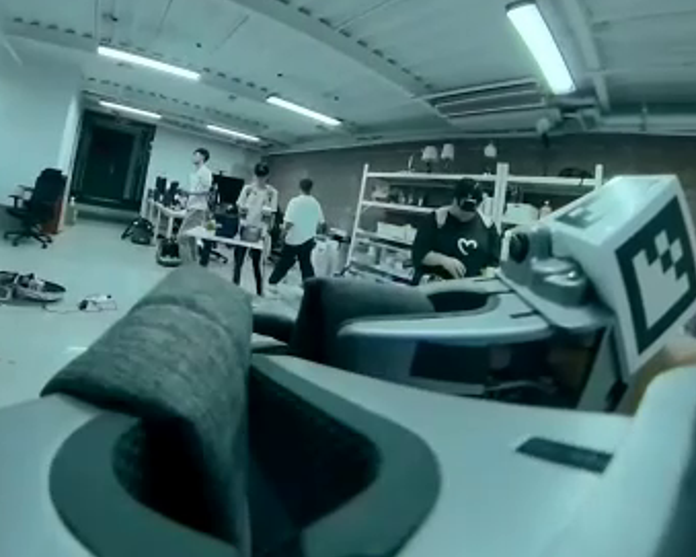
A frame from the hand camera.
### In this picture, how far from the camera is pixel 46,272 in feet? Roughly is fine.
7 feet

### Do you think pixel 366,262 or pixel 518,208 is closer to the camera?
pixel 518,208

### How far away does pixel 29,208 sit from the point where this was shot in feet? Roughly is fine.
9 feet

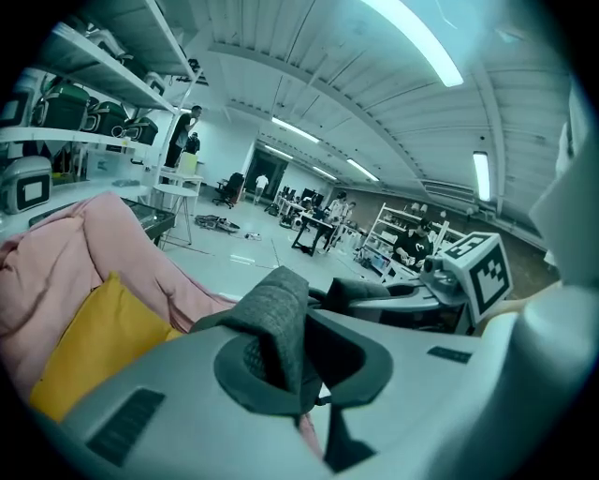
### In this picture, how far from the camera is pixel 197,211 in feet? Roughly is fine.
9 feet

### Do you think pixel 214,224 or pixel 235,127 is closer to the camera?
pixel 214,224

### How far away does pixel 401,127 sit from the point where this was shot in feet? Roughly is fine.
6 feet

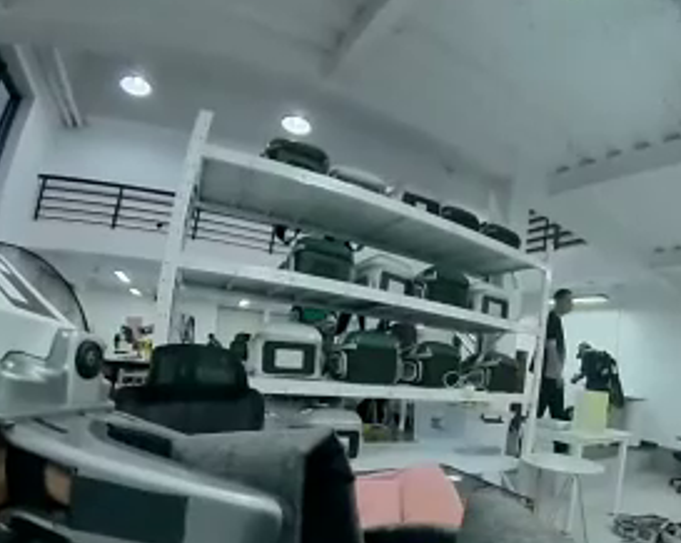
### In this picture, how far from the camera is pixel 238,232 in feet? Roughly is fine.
27 feet

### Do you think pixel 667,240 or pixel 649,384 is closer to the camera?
pixel 667,240

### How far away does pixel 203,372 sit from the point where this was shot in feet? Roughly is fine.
4 feet

